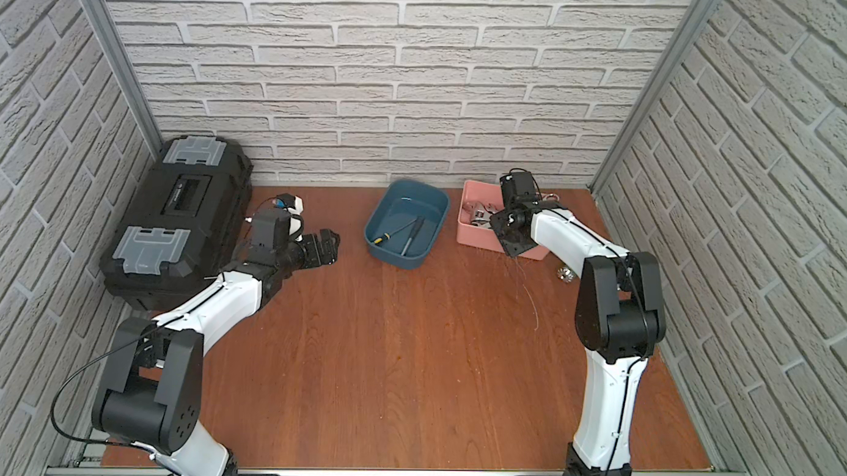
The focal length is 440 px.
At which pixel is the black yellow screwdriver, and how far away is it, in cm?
(383, 236), 110.2 cm
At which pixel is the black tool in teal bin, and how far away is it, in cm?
(413, 222), 114.1 cm
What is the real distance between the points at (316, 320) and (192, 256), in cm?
29.4
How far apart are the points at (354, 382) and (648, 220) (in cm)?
78.3
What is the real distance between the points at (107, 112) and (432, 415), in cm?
91.9
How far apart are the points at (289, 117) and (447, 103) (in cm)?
38.9
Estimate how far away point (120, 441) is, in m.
0.482
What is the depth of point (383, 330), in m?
0.956
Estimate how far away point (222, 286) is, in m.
0.602
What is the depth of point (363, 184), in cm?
124.9
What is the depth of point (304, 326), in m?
0.965
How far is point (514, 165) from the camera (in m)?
1.224
